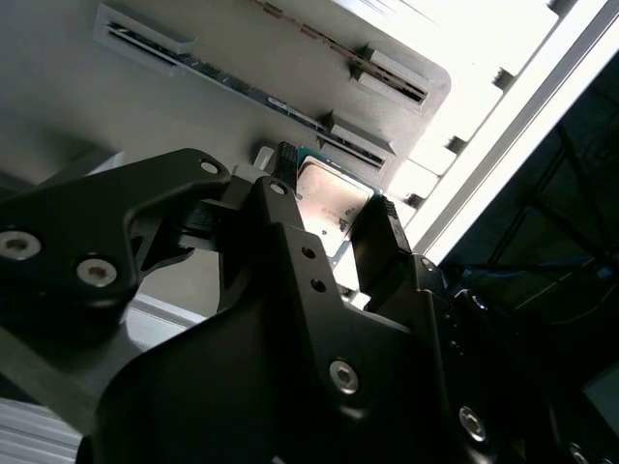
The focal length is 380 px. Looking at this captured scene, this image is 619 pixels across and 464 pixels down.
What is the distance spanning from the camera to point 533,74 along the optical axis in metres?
0.20

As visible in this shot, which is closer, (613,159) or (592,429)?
(592,429)

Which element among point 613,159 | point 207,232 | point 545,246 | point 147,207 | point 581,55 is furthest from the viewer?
point 545,246

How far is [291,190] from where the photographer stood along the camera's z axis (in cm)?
11.8

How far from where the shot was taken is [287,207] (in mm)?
108

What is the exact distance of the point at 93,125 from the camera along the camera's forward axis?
203mm

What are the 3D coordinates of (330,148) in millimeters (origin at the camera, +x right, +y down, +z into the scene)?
(11, -40, 186)

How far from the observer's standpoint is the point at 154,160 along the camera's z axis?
0.10 m

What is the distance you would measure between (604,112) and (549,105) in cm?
105.7

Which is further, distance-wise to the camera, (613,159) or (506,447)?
(613,159)

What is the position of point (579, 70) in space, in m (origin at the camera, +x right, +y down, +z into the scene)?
(0.140, -0.083, 0.195)

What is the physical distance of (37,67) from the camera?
0.620 ft

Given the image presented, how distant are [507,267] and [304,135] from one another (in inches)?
41.96

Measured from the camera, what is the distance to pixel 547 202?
1.12 metres

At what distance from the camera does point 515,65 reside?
196 mm

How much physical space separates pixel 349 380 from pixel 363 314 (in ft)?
0.09

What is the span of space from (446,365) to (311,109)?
0.15 metres

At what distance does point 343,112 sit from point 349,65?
23 millimetres

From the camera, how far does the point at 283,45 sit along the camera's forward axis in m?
0.18

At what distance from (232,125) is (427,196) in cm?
12.2

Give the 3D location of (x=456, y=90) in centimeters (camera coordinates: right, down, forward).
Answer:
(7.9, -7.5, 20.3)

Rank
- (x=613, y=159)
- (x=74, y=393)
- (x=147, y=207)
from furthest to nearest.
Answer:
(x=613, y=159), (x=147, y=207), (x=74, y=393)

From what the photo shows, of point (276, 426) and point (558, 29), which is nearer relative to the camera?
point (276, 426)
